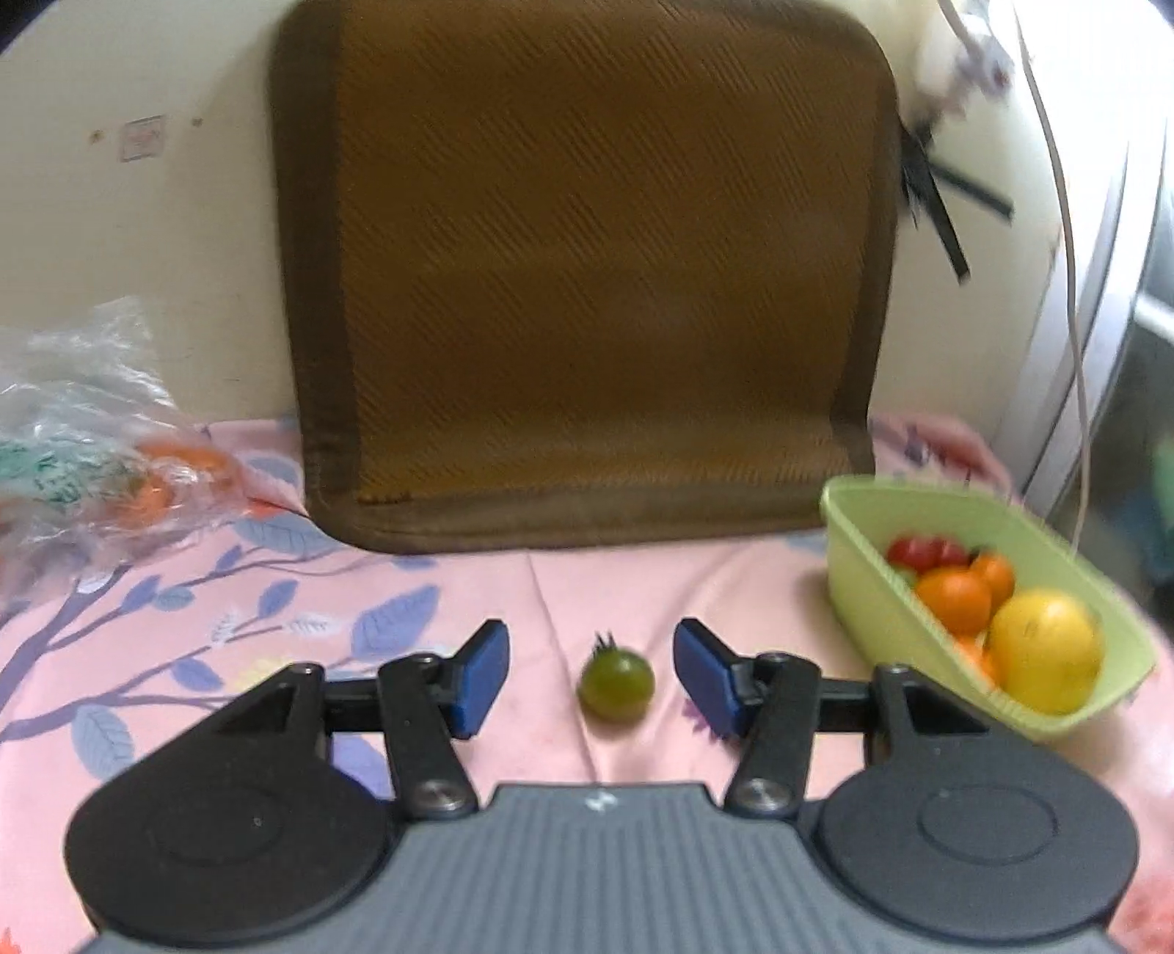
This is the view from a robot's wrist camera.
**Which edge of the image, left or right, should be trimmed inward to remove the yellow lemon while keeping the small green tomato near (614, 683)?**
right

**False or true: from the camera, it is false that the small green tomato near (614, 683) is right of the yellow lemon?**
true

